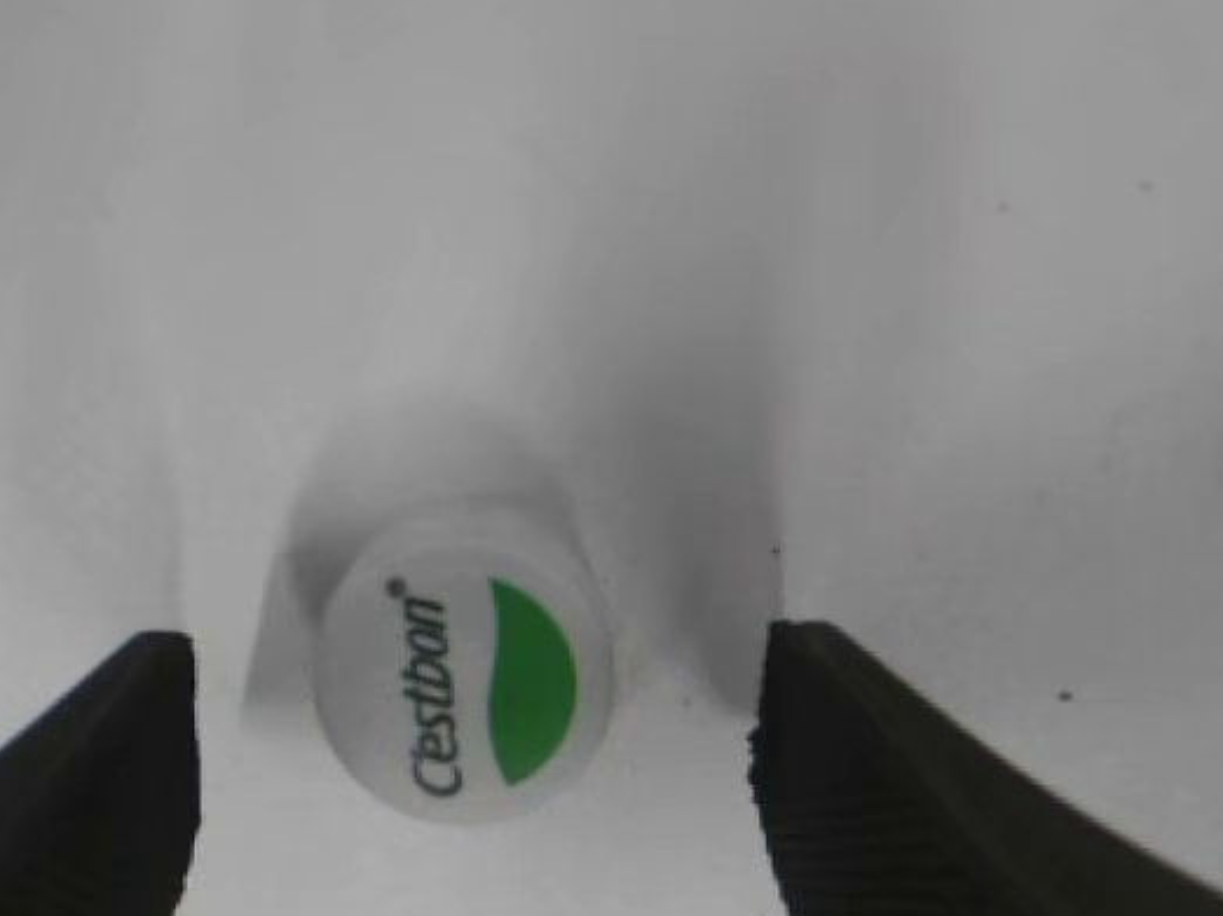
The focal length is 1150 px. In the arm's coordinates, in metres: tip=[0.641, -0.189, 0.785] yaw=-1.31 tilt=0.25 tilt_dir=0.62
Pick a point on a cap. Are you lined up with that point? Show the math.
Cap: at (467, 687)
Spot straight below the gripper: (482, 713)
Offset right in the image ≈ 0.000 m
Offset up in the image ≈ 0.006 m
Image right, in the arm's axes = (cos(yaw), sin(yaw)) = (cos(-1.31), sin(-1.31)) = (0.258, -0.966)
Image up, in the arm's axes = (-sin(yaw), cos(yaw)) = (0.966, 0.258)
Move = offset right × image right + offset up × image up = 0.000 × (0.258, -0.966) + 0.006 × (0.966, 0.258) = (0.006, 0.002) m
Target = tip + move = (0.641, -0.189) + (0.006, 0.002) = (0.647, -0.187) m
Length of the move = √(0.006² + 0.002²) = 0.006 m
Lined up (within 0.02 m)? 0.006 < 0.02, so yes
